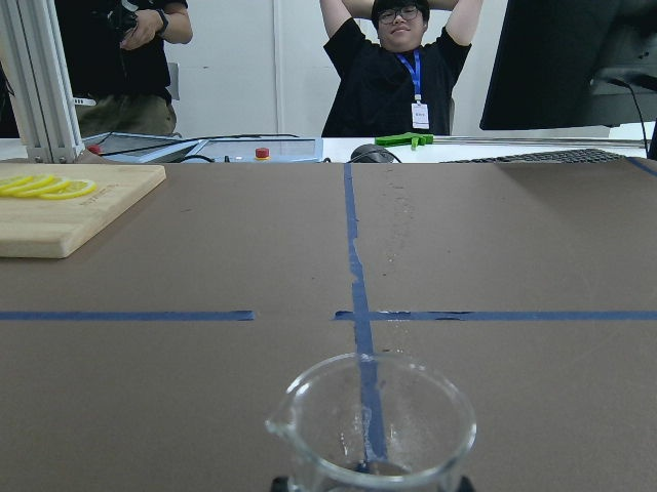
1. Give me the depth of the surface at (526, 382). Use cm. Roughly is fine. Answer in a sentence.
The surface at (526, 382) appears at a camera distance of 25 cm.
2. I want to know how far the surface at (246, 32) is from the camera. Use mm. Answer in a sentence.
The camera sees the surface at (246, 32) at a depth of 2332 mm.
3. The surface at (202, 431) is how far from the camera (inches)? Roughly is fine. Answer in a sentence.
In this image, the depth of the surface at (202, 431) is roughly 9 in.
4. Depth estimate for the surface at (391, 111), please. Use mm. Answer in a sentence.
The camera is separated from the surface at (391, 111) by 1509 mm.
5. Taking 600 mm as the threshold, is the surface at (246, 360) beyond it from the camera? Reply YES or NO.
NO.
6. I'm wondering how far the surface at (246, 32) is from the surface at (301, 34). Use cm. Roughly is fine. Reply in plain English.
Straight-line distance, the surface at (301, 34) to the surface at (246, 32): 27 cm.
